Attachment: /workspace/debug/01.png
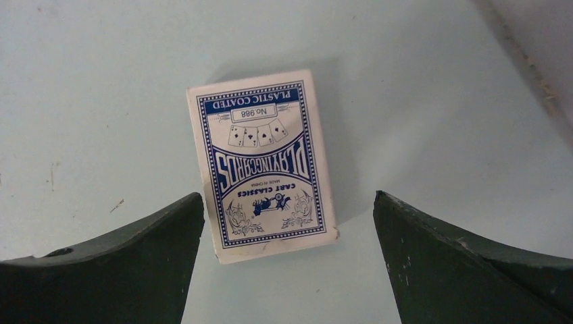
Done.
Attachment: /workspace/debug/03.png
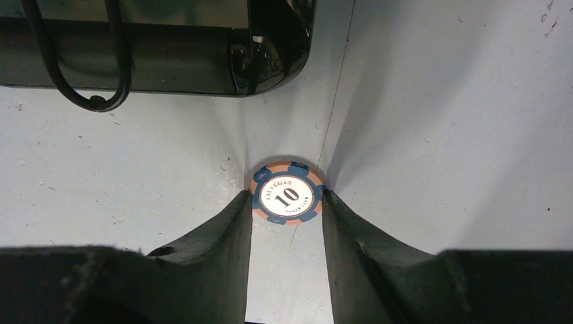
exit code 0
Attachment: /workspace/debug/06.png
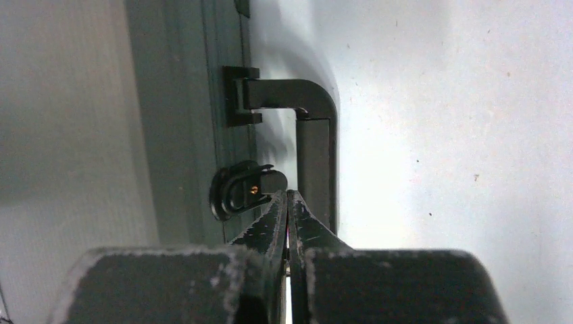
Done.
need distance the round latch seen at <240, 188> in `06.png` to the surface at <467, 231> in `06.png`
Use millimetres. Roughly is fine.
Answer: 145 millimeters
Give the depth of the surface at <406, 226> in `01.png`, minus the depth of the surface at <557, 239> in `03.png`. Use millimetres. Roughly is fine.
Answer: -57 millimeters
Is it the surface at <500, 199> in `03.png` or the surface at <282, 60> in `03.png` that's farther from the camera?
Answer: the surface at <500, 199> in `03.png`
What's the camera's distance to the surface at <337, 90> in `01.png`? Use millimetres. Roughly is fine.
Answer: 175 millimeters
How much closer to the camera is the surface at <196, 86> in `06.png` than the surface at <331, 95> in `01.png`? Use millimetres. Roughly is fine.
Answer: 26 millimeters
